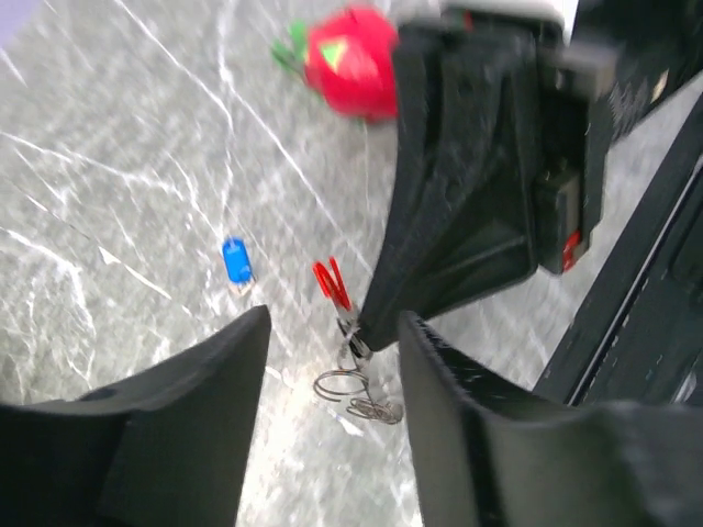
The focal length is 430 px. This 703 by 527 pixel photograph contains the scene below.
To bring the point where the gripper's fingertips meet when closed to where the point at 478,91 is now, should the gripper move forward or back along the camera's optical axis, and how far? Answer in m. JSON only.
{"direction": "back", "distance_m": 0.025}

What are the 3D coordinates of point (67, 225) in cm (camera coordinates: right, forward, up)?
(-30.3, 45.7, 4.4)

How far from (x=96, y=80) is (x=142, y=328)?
29.7 cm

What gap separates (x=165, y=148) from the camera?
1.514ft

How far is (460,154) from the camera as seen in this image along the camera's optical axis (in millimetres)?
140

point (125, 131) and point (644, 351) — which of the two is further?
point (125, 131)

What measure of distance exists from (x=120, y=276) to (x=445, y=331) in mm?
329

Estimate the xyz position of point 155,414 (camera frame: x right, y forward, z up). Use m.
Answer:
(-0.029, 0.063, -0.022)

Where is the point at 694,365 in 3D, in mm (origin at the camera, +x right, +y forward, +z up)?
(289, 357, -83)

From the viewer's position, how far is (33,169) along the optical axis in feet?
1.56

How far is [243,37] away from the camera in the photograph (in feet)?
1.57

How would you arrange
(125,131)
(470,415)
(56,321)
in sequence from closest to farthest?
(470,415), (56,321), (125,131)

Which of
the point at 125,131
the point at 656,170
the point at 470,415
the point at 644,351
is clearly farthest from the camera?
the point at 125,131

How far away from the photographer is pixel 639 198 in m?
0.40

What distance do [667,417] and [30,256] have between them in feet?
1.83

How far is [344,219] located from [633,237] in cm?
26.8

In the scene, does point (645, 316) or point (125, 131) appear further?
point (125, 131)

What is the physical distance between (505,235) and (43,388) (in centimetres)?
46.5

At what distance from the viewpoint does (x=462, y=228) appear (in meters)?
0.17

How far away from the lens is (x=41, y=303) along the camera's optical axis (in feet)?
1.45

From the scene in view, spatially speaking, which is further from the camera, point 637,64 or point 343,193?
point 343,193

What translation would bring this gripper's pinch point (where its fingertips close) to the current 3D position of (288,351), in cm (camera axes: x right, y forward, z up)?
(-5.2, 25.3, -6.2)

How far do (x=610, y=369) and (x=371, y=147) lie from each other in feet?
0.98

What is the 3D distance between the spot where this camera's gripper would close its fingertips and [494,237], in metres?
0.07

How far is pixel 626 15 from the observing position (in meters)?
0.15

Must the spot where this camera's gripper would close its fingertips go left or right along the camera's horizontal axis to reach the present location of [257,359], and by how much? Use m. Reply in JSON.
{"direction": "left", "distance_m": 0.022}

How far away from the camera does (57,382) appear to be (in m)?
0.42
